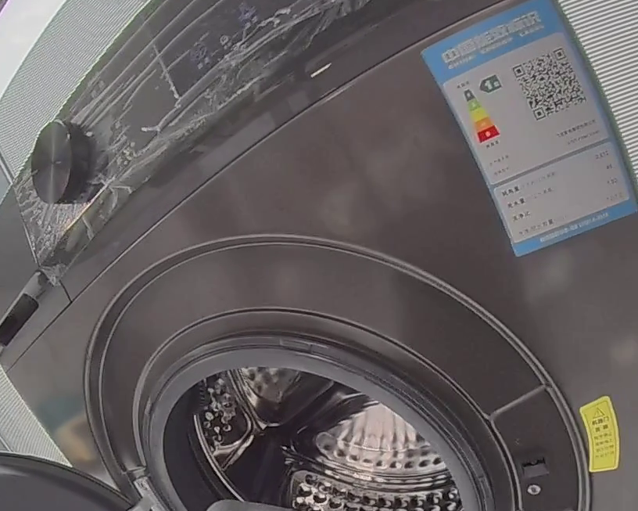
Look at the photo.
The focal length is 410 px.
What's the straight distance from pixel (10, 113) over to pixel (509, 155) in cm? roughly 171.0 cm
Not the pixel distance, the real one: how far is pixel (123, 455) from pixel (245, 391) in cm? roughly 33.1 cm
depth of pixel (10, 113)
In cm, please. roughly 129.5 cm
